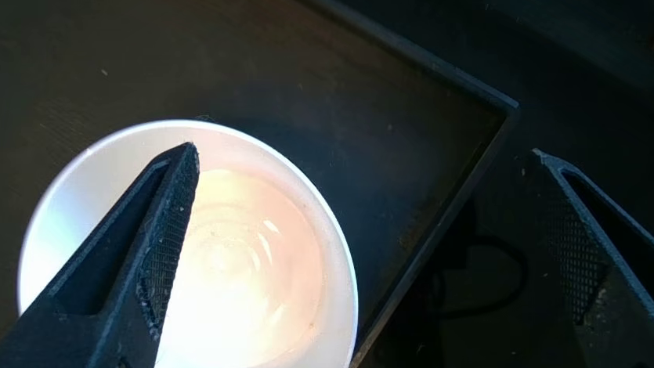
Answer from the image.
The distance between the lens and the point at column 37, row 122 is 22 cm.
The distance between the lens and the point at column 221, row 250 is 21 cm.
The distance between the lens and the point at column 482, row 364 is 21 cm.
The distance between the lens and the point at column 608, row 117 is 20 cm.
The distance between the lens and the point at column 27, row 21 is 22 cm.
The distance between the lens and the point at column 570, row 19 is 20 cm.
